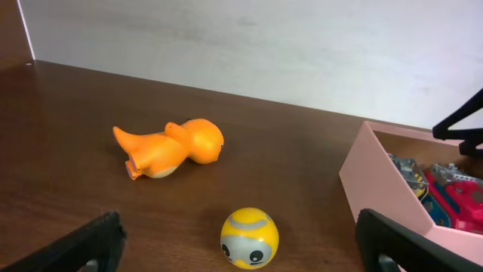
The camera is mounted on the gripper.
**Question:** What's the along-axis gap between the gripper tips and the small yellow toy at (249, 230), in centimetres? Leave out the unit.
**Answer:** 9.3

